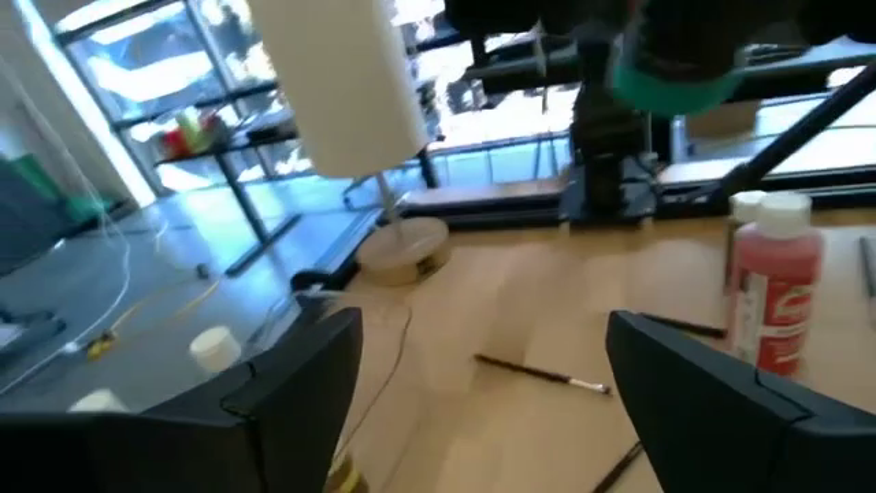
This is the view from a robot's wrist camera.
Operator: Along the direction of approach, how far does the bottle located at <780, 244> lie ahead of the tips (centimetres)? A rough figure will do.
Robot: 18 centimetres or so.
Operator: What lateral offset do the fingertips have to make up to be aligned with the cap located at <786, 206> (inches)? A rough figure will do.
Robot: Best guess: 8 inches right.
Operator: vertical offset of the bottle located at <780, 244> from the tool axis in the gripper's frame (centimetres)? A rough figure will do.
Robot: Go 4 centimetres down.
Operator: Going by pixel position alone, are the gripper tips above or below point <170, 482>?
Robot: In the 2D image, the gripper tips are above point <170, 482>.
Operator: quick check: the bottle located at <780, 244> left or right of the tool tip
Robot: Right, that's it.
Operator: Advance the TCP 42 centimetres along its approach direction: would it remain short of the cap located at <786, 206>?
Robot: no
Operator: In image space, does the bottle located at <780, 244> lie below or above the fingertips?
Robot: In the picture, the bottle located at <780, 244> is above the fingertips.
